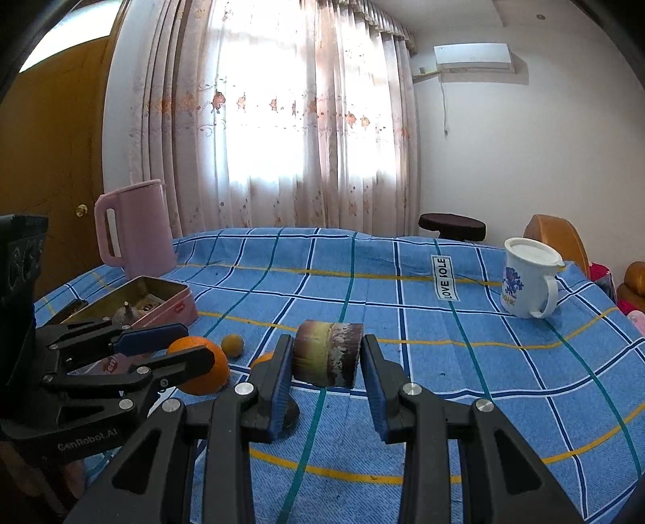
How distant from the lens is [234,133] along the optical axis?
3.362 feet

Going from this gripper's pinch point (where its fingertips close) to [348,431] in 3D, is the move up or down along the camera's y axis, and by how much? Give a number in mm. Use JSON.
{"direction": "down", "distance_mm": 80}

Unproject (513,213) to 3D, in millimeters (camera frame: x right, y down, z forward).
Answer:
(1729, -593, 1729)

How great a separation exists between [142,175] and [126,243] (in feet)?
2.04

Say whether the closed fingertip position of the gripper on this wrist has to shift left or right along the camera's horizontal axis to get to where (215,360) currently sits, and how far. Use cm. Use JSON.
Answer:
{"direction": "left", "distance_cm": 6.9}

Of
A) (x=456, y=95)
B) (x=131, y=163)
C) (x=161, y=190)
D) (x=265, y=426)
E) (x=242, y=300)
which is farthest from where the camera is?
(x=456, y=95)

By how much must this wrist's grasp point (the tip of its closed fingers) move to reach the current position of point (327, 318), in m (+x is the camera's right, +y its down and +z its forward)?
(0.002, 0.014, 0.179)

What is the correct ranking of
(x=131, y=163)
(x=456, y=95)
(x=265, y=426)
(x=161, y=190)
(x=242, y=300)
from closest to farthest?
(x=265, y=426) → (x=242, y=300) → (x=161, y=190) → (x=131, y=163) → (x=456, y=95)

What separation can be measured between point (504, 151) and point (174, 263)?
252.8 centimetres

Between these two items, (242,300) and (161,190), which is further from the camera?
(161,190)

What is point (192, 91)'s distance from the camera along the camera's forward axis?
2.606ft

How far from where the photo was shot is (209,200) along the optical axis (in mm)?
1061

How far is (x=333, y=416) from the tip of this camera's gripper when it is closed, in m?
0.09

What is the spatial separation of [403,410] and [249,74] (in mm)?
1498

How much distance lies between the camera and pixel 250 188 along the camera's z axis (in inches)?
49.04

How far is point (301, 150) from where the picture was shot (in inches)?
52.97

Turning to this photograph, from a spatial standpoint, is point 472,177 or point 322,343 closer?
point 322,343

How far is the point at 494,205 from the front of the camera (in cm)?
185.1

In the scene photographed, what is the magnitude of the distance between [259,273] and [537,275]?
1.469ft

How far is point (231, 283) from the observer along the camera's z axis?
41.5cm

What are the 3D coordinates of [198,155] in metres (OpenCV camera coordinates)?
(-0.591, -0.567, 0.941)

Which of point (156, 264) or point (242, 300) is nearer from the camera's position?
point (242, 300)

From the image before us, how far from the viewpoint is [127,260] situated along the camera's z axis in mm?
418

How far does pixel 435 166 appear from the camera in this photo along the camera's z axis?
2.14 m

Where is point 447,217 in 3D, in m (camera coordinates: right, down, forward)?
(1.079, -0.530, 1.950)

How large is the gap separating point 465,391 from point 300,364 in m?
0.16

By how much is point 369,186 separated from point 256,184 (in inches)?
37.80
